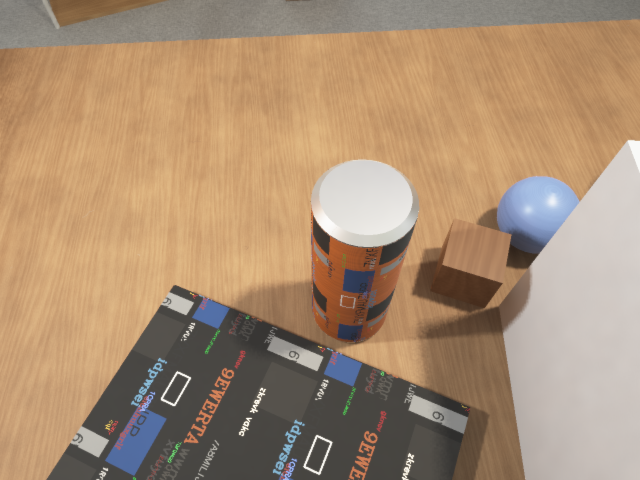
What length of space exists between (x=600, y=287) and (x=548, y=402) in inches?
3.19

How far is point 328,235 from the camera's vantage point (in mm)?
229

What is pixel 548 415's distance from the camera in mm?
266

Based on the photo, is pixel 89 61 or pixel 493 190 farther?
pixel 89 61

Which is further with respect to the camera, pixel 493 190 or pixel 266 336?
pixel 493 190

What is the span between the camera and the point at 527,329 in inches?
11.77

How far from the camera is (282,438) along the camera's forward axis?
28.6 cm

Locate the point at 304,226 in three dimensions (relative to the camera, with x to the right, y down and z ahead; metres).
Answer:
(-0.012, -0.011, 0.385)

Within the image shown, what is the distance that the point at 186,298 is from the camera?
13.13 inches

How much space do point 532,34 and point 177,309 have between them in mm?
459

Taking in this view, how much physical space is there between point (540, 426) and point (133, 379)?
24.4cm

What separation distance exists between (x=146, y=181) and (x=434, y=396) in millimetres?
282

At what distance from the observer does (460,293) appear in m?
0.34

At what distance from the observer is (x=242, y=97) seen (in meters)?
0.46

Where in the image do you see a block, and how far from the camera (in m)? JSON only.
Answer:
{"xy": [471, 263], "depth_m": 0.323}

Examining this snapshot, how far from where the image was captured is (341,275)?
0.25 metres

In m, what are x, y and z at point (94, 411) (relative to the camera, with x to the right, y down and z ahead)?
(-0.136, 0.104, 0.294)

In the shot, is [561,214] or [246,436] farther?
[561,214]
